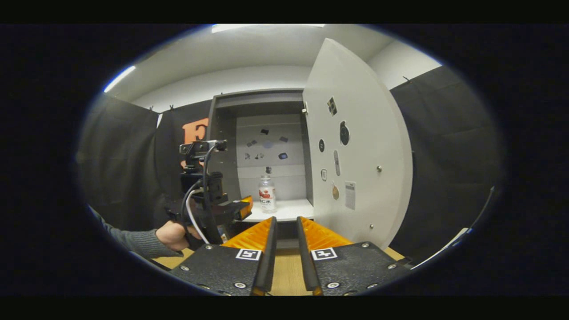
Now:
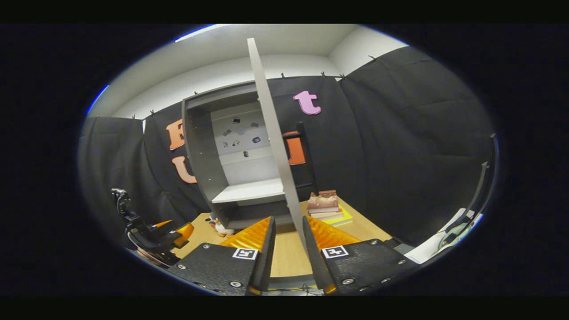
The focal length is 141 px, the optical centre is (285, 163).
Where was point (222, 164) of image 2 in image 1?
[239, 177]
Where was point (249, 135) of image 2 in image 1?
[276, 150]
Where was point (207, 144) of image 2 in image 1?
[227, 153]
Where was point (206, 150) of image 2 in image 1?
[225, 158]
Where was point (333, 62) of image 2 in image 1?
hidden
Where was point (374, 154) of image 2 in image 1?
hidden
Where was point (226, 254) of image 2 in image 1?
on the gripper
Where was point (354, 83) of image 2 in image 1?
hidden
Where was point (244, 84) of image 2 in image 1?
[284, 91]
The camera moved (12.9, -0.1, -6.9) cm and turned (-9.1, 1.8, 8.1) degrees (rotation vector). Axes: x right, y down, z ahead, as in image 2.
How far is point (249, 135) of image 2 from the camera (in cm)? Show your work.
Match in image 1: (276, 150)
Lens distortion: small
With the camera's turn undone = (276, 150) rotated by (9.1, -1.8, -8.1) degrees = (268, 129)
Parallax in x = 268 − 249 = 19 px
Pixels from centre = 268 − 285 = -17 px
Depth = (focal length × move right − pixels from centre × move ahead) / parallax = (141 × 12.9 − (-17) × (-6.9)) / 19 = (1818.9 − 117.3) / 19 = 1701.6 / 19 = 89.6 cm
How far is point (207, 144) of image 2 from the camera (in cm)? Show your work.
Match in image 1: (227, 153)
Lens distortion: too large to triangulate
Depth ≈ 73.4 cm
